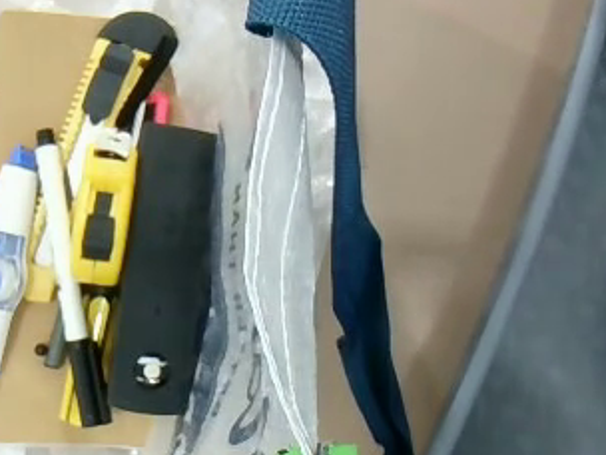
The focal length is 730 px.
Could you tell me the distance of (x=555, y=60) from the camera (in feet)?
1.195

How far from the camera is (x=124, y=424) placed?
0.784ft

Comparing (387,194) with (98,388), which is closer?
(98,388)

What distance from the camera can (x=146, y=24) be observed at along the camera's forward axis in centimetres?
24.2

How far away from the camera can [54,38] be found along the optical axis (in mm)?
236

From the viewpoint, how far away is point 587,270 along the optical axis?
318 millimetres

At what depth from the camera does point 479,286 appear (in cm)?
34.3

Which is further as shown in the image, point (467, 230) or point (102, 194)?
point (467, 230)

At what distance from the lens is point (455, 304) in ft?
1.121

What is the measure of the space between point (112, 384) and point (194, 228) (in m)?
0.053

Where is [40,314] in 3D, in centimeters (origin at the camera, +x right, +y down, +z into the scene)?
(-8.9, 2.8, 23.4)

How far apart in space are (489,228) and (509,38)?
0.104 m

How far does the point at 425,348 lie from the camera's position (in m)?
0.337

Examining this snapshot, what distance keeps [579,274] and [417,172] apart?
3.65 inches

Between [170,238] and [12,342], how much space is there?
70 millimetres

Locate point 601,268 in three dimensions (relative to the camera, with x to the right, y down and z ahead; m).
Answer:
(0.138, 0.015, 0.317)

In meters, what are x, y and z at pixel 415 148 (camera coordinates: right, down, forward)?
(0.057, -0.040, 0.362)

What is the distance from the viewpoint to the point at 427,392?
13.01 inches

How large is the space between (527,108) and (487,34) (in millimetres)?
45
